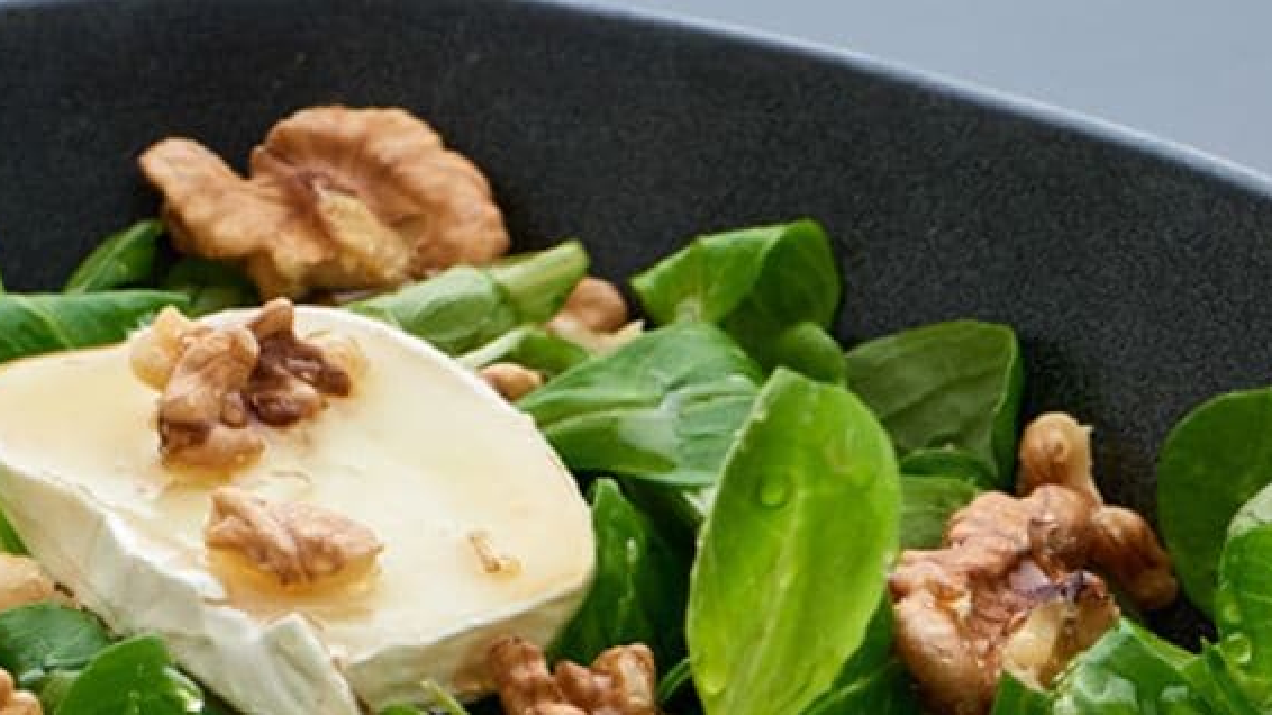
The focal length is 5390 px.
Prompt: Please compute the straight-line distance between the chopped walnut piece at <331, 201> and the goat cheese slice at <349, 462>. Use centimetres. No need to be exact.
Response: 4 cm

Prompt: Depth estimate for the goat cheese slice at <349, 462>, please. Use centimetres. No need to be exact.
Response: 44 cm

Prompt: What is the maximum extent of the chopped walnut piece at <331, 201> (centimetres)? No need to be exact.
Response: 3 cm

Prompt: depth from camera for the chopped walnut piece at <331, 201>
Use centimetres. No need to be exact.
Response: 47 cm

